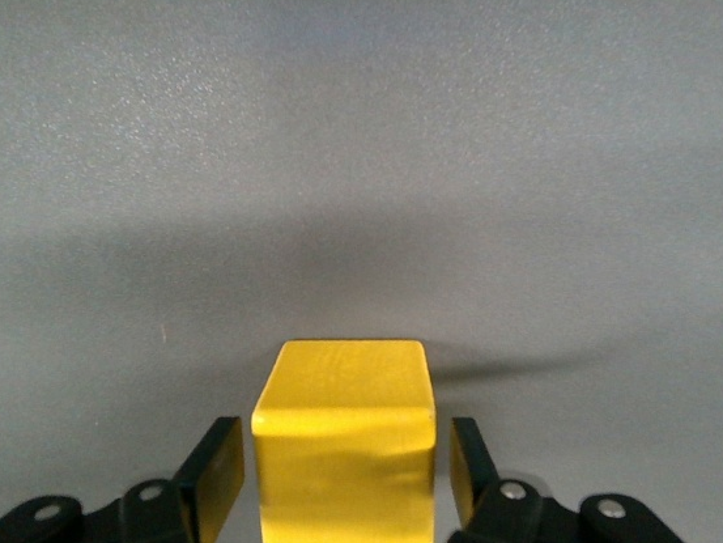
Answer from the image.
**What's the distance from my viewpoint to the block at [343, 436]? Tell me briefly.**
5.2 inches, roughly.

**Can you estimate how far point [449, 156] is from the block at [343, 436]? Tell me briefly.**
Around 3.6 inches, point to point.

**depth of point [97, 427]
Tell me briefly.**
Estimated at 7.4 inches.

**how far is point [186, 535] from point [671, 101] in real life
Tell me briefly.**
Around 7.0 inches, point to point.

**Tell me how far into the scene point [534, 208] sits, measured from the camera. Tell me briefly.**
I'd estimate 6.5 inches.

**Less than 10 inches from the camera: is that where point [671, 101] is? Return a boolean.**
true

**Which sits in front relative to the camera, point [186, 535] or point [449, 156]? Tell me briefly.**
Point [186, 535] is in front.

